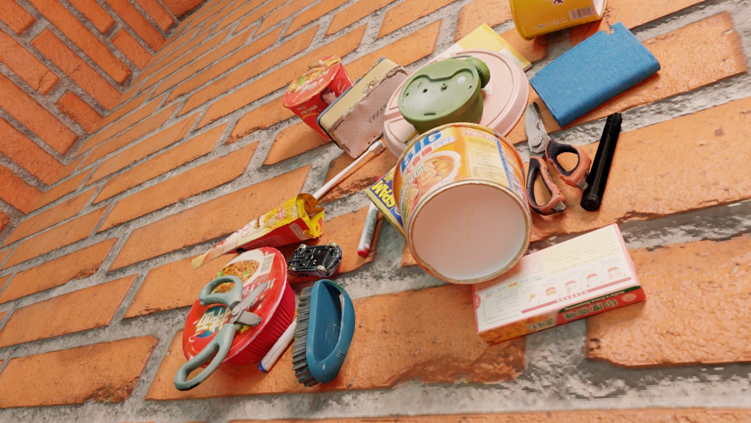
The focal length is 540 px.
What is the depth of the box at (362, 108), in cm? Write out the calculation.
Edge pixels: (332, 141), (405, 71)
Real size parallel to the image plane ≈ 17.4 cm
Size in the image = sqrt((405 - 332)^2 + (141 - 71)^2) = 101 px
Distance from the camera = focal length * real size / size in the image = 540 * 17.4 / 101 = 93.0 cm
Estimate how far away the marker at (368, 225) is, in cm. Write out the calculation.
Edge pixels: (375, 205), (361, 257)
Real size parallel to the image plane ≈ 7.8 cm
Size in the image = sqrt((375 - 361)^2 + (257 - 205)^2) = 54 px
Distance from the camera = focal length * real size / size in the image = 540 * 7.8 / 54 = 78.0 cm
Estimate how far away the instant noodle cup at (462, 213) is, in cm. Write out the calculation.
Edge pixels: (462, 123), (462, 284)
Real size parallel to the image plane ≈ 16.9 cm
Size in the image = 284 - 123 = 161 px
Distance from the camera = focal length * real size / size in the image = 540 * 16.9 / 161 = 56.7 cm
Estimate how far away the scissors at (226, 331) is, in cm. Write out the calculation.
Edge pixels: (227, 275), (193, 388)
Real size parallel to the image plane ≈ 15.8 cm
Size in the image = sqrt((227 - 193)^2 + (388 - 275)^2) = 118 px
Distance from the camera = focal length * real size / size in the image = 540 * 15.8 / 118 = 72.3 cm
